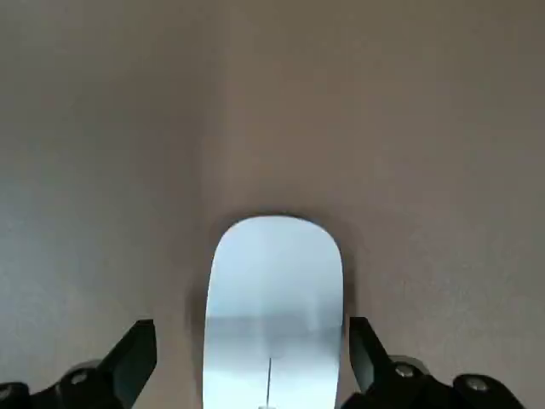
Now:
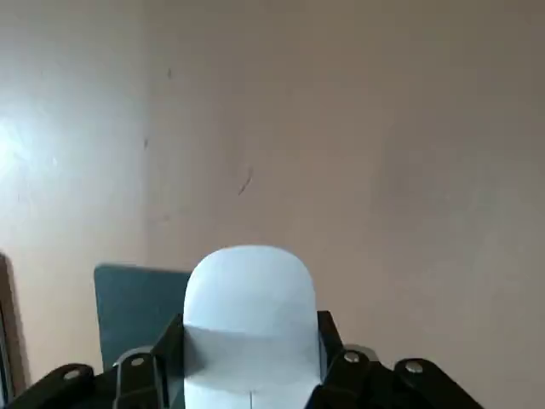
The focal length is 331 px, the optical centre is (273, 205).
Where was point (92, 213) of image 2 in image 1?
out of view
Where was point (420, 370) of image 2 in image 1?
on the gripper
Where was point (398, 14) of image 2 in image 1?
[10, 118]
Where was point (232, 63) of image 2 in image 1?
out of view
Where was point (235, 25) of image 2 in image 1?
out of view
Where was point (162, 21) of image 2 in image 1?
out of view
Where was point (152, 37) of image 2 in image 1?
out of view
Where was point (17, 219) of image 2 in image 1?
out of view
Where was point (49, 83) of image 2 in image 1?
out of view
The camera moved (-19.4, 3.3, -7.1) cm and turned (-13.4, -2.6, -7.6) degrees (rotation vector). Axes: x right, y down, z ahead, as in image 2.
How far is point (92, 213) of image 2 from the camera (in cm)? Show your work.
Same point in image 1: out of view, so can't triangulate
Estimated depth ~ 28.1 cm
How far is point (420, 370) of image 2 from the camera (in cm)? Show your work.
Same point in image 1: it moves with the camera, so can't triangulate
Estimated depth ~ 9.6 cm
